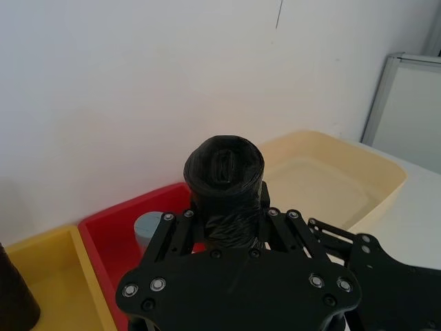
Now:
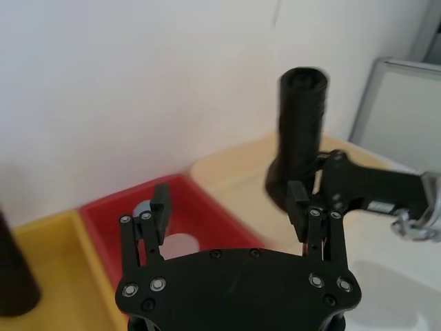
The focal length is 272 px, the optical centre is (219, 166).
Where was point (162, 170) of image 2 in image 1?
[163, 180]
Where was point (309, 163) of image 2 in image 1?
moved
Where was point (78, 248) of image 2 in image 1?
[79, 262]
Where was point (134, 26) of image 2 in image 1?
[125, 34]
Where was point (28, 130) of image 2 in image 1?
[20, 146]
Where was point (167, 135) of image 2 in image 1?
[167, 144]
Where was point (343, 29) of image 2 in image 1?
[350, 25]
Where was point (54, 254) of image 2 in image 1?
[54, 268]
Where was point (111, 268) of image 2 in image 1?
[107, 287]
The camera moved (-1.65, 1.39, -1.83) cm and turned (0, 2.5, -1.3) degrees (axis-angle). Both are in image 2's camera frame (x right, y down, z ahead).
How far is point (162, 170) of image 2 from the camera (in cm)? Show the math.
In image 1: (163, 180)
Lens distortion: small
With the camera's turn undone = (163, 180) rotated by (0, -2.5, 1.3) degrees = (150, 179)
Shift in x = 150 - 162 = -12 px
Pixels from centre = 150 - 219 = -69 px
Depth = (focal length * move right - pixels from centre * move ahead) / shift = (272 * (-1.65) - (-69) * (-1.83)) / (-12) = (-448.8 - 126.27) / (-12) = -575.07 / (-12) = 47.9 cm
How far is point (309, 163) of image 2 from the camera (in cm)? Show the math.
In image 1: it moved, so can't triangulate
Depth by eye: about 26.8 cm
